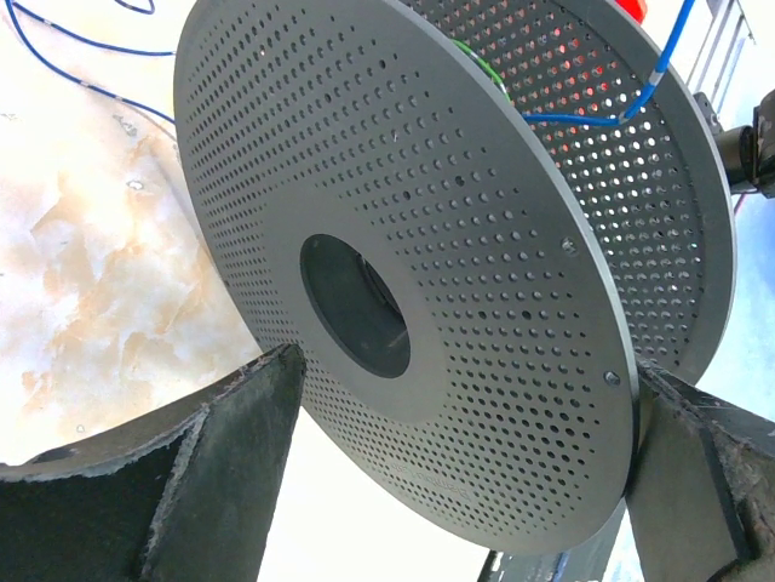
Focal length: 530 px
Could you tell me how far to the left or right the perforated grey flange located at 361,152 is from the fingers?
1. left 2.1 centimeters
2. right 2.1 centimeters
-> 1
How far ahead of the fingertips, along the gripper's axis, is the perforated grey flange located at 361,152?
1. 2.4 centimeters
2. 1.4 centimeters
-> 1
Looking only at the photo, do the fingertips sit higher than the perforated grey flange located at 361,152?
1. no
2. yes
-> 1
